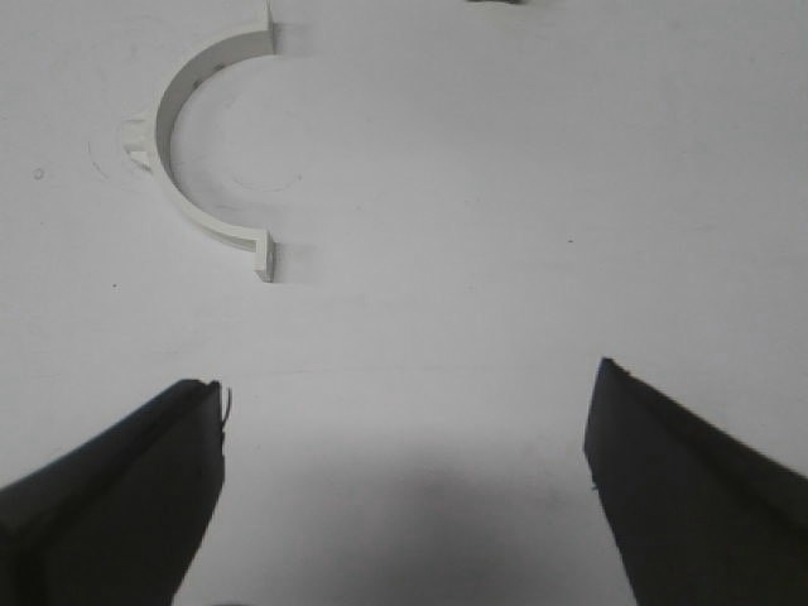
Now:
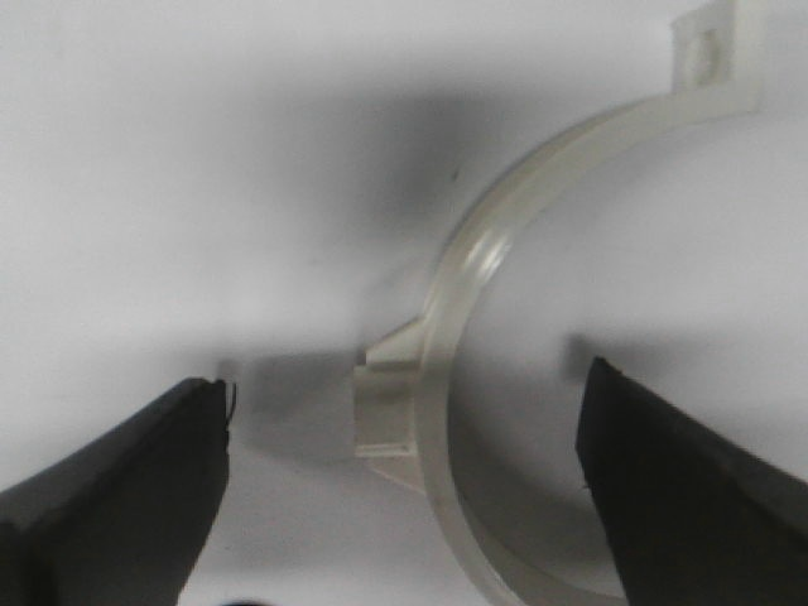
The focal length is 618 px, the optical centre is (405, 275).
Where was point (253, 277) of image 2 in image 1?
[664, 153]
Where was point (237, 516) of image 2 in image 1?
[658, 246]
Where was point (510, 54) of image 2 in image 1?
[756, 87]
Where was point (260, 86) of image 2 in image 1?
[668, 91]
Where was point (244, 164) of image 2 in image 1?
[661, 115]
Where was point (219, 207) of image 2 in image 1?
[652, 128]
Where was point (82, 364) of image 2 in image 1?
[600, 179]
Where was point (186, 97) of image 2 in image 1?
[642, 93]
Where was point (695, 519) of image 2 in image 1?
on the gripper
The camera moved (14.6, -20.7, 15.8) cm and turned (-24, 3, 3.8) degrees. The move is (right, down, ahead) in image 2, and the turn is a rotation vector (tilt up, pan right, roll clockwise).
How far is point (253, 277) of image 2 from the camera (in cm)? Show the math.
Same point in image 1: (664, 153)
Lens distortion: small
Without the rotation = (664, 153) rotated by (24, -3, -3.8) degrees = (655, -174)
Disparity in y = -174 - 277 = -451 px
Pixels from centre = -174 - 275 = -449 px
Depth = (focal length * move down - pixels from centre * move ahead) / disparity = (618 * (-20.7) - (-449) * 15.8) / (-451) = (-12792.6 - (-7094.2)) / (-451) = -5698.4 / (-451) = 12.6 cm
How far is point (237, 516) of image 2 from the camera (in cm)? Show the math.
Same point in image 1: (658, 246)
Lens distortion: small
Without the rotation = (658, 246) rotated by (24, -3, -3.8) degrees = (637, -50)
Disparity in y = -50 - 516 = -566 px
Pixels from centre = -50 - 275 = -325 px
Depth = (focal length * move down - pixels from centre * move ahead) / disparity = (618 * (-20.7) - (-325) * 15.8) / (-566) = (-12792.6 - (-5135)) / (-566) = -7657.6 / (-566) = 13.5 cm
